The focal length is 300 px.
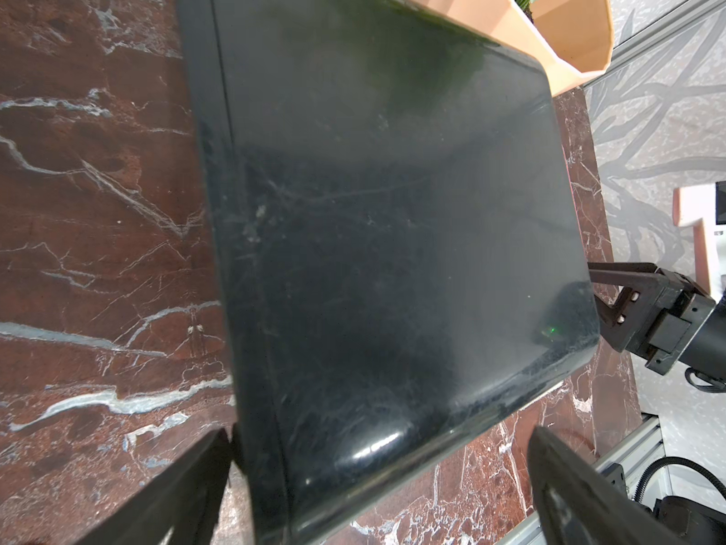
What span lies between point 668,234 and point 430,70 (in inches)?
29.82

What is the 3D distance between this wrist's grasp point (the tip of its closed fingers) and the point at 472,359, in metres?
0.047

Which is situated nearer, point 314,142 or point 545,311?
point 314,142

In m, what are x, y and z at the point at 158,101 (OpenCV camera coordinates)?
(-0.156, -0.123, 0.241)

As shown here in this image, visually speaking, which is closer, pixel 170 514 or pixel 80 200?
pixel 170 514

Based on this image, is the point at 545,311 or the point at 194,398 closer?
the point at 545,311

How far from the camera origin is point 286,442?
7.4cm

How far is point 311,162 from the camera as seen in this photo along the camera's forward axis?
3.73 inches

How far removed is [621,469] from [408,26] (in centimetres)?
69.7

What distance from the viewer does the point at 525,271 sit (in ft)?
0.471

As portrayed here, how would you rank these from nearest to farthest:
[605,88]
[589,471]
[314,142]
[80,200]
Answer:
[589,471] → [314,142] → [80,200] → [605,88]

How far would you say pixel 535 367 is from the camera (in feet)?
0.444

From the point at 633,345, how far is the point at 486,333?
0.222m

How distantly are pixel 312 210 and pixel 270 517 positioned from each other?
7.3cm

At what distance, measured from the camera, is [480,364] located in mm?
118

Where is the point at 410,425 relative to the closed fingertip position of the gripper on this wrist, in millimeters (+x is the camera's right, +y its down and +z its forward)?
(10, -5, 0)

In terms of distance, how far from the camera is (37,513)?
18.3cm

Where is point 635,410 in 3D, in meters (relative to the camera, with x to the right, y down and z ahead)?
(0.539, 0.255, 0.576)

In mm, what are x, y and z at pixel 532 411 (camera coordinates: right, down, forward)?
(236, 181, 413)

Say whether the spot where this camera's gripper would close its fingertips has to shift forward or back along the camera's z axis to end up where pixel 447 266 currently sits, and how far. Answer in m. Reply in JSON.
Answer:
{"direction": "forward", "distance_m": 0.023}

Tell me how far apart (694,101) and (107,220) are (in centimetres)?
92.5

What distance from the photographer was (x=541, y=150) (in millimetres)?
167

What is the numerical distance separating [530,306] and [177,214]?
245 mm

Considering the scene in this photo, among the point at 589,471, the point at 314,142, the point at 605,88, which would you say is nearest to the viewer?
the point at 589,471

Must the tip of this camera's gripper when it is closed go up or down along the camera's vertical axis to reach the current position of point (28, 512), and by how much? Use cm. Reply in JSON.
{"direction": "down", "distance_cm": 7.6}

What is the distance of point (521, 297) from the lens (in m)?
0.138

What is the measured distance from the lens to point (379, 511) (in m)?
0.284
